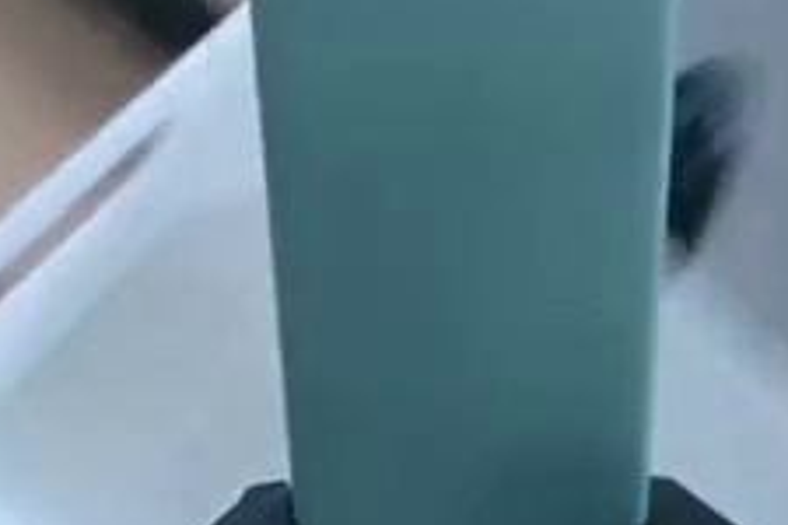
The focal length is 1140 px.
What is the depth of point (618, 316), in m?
0.08
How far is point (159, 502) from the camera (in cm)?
25.7
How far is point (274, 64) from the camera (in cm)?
7.7
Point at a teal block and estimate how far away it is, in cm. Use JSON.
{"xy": [467, 43], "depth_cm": 7.6}
